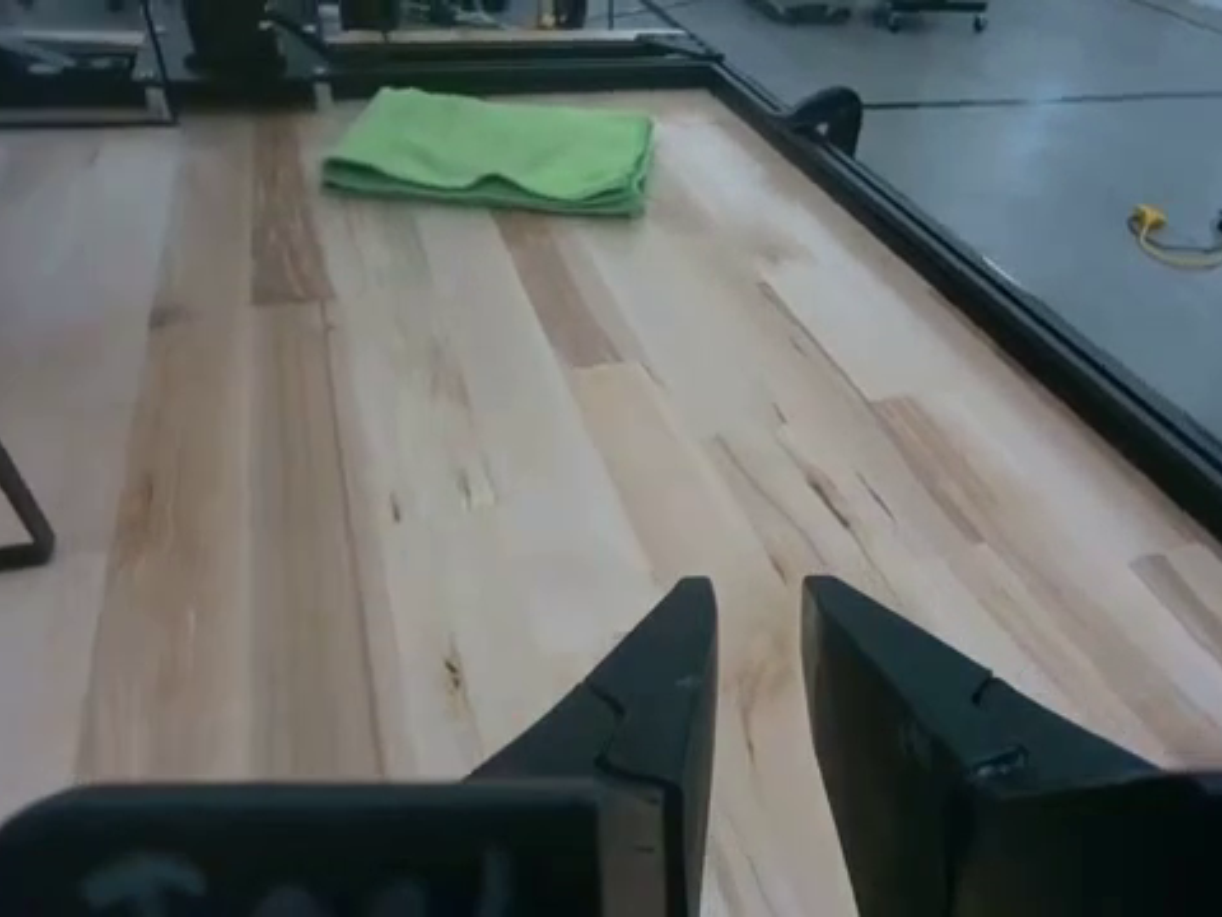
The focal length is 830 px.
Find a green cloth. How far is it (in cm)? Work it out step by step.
Location: (439, 149)
Edges: (343, 137), (647, 167)
Size in pixels = √((647 - 343)² + (167 - 137)²) = 305 px
True size ≈ 19.0 cm
Distance = focal length × true size / size in pixels = 830 × 19.0 / 305 = 51.7 cm
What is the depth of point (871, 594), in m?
0.297
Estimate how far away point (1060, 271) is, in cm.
245.3
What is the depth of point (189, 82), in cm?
56.6
